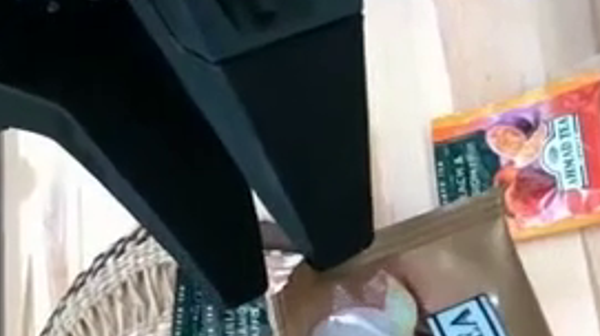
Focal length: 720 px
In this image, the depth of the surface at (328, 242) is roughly 4.2 inches.
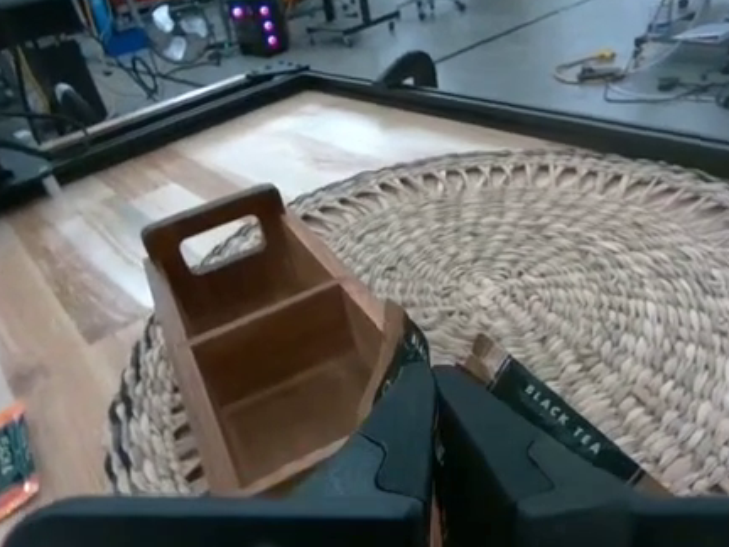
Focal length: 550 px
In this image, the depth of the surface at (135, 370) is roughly 11.0 inches.
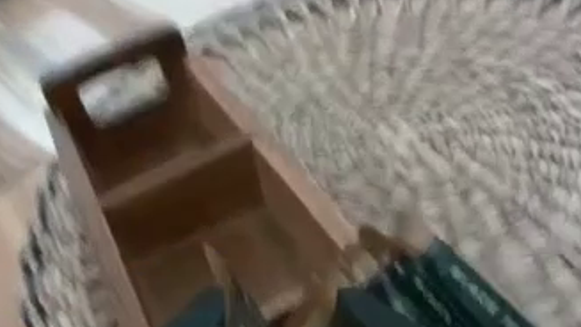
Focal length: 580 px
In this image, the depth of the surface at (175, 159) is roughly 11.3 inches.
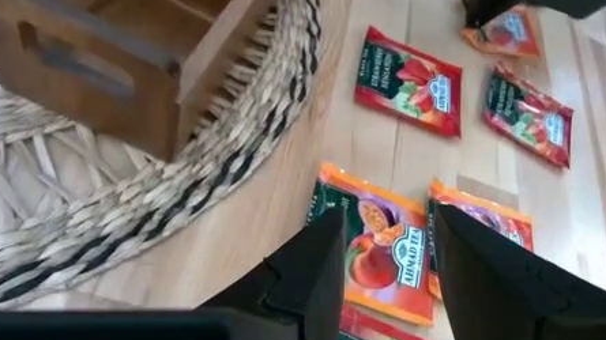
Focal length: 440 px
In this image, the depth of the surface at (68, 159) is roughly 7.8 inches.
